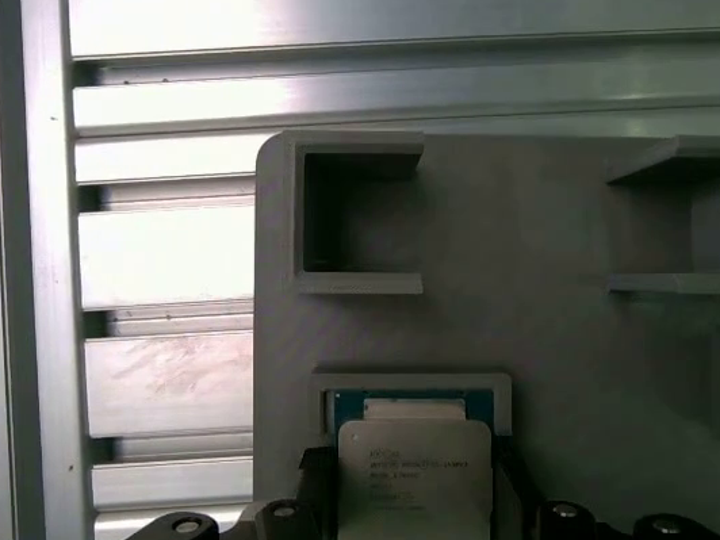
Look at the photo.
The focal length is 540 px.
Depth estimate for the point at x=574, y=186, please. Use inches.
6.4
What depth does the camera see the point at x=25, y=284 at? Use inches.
6.8
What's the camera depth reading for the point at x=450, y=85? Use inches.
6.7
